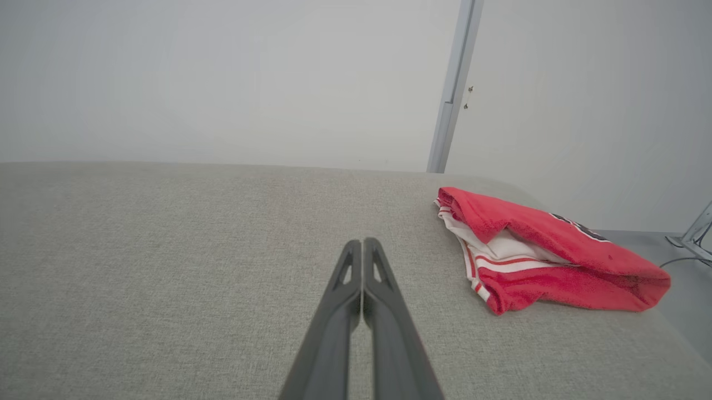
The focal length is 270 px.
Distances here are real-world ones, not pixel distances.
Question: How much is the distance from point (540, 328) to point (269, 120)?
Answer: 22.5 inches.

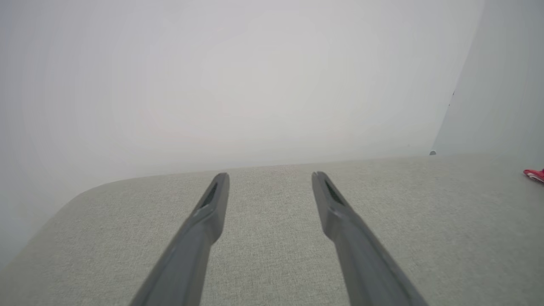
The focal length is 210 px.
Question: How much is the distance from point (44, 109) to point (211, 158)?
Answer: 14.5 inches.

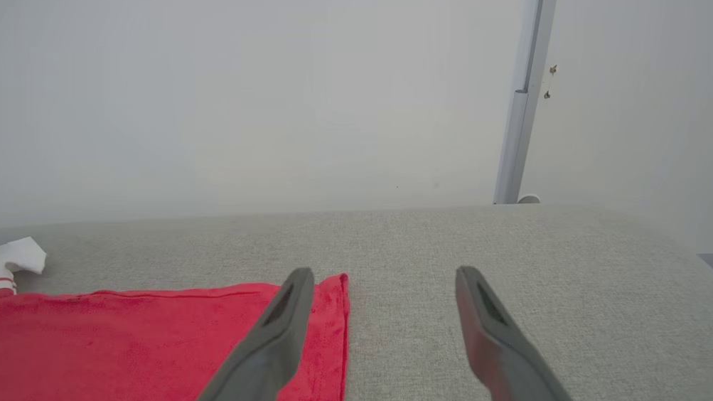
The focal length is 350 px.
Question: How much is the distance from point (448, 111) to point (515, 150)?
Answer: 5.5 inches.

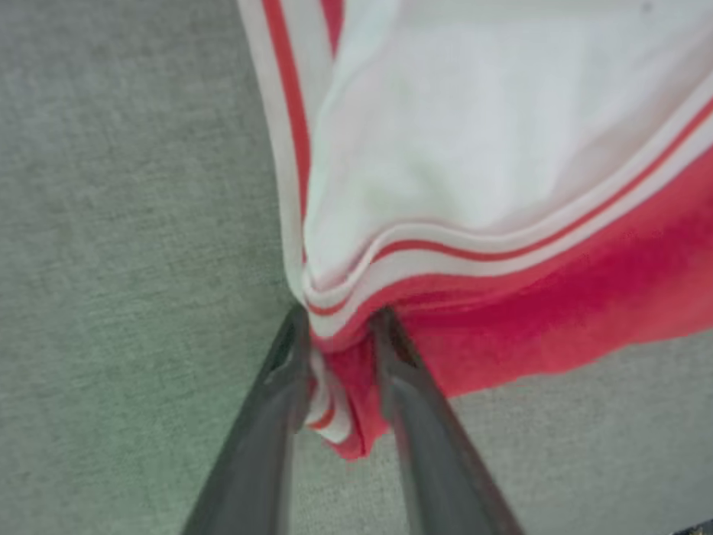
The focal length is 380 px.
Question: How much is the distance from point (564, 510) to point (449, 150)?
Answer: 5.1 inches.

